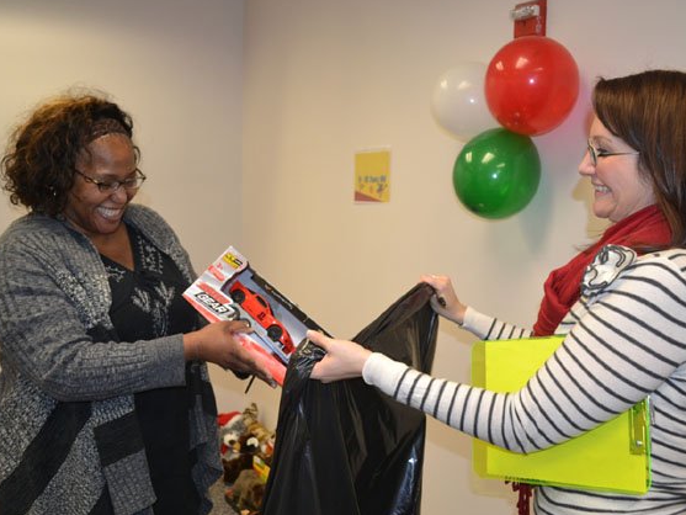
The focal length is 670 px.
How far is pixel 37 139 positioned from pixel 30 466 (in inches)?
28.1

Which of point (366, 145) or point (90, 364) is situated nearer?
point (90, 364)

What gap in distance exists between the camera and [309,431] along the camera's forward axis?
1.21 meters

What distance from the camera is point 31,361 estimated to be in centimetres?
137

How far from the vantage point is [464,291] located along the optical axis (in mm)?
2458

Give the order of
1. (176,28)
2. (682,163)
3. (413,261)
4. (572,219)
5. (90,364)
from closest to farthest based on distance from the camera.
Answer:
(682,163)
(90,364)
(572,219)
(413,261)
(176,28)

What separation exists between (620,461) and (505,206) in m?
1.03

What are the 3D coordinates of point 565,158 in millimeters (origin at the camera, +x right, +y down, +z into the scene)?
(692, -308, 2089)

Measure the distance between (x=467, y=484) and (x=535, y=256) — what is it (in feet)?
2.92

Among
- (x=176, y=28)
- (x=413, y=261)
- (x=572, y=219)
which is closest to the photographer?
(x=572, y=219)

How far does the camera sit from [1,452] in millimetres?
1442

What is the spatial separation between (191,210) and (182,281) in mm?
2345

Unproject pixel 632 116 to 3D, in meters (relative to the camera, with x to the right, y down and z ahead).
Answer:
(0.49, -0.24, 1.13)

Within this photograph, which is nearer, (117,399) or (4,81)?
(117,399)

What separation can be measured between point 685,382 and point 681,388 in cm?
1

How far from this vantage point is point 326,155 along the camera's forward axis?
322 centimetres

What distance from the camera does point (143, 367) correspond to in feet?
4.61

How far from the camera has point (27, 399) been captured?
56.9 inches

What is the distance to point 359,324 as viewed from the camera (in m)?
3.03

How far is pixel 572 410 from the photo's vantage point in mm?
1033

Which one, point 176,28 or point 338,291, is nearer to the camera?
point 338,291

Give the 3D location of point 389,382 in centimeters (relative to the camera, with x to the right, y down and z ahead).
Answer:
(8, 22, 116)

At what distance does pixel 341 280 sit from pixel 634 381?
85.8 inches
